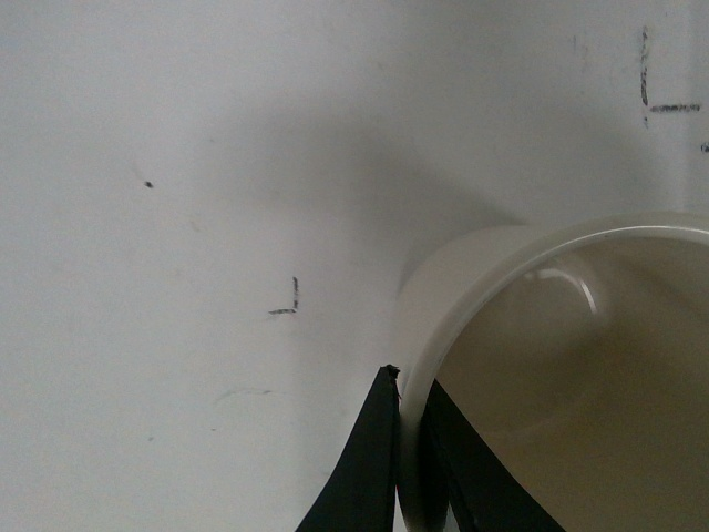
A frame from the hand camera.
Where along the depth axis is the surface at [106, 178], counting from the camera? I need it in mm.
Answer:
Maybe 184 millimeters.
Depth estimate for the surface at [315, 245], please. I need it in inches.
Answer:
Looks like 7.0 inches.
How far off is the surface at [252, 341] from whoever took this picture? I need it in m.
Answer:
0.183 meters or so.
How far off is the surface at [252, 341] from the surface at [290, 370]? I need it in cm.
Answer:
The distance is about 2.0 centimeters.
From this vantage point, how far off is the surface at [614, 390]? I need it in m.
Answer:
It's roughly 0.156 meters from the lens.
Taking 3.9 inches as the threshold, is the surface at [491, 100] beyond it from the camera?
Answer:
Yes.
